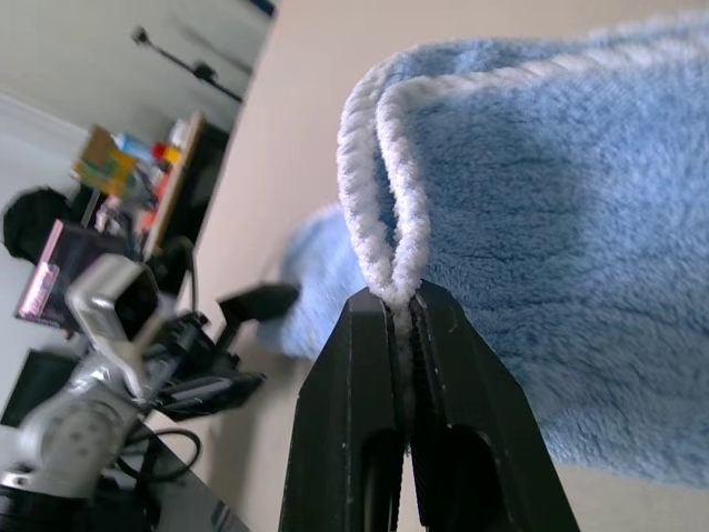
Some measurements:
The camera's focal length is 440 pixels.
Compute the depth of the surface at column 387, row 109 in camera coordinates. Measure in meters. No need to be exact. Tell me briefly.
Roughly 0.10 m.
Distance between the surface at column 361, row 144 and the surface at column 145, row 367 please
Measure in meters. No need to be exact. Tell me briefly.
roughly 0.25 m
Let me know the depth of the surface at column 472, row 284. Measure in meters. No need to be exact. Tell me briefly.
0.10 m, roughly.
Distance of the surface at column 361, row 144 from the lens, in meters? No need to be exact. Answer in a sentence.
It's 0.09 m away.
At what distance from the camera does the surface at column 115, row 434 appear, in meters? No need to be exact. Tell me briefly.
Approximately 0.31 m.
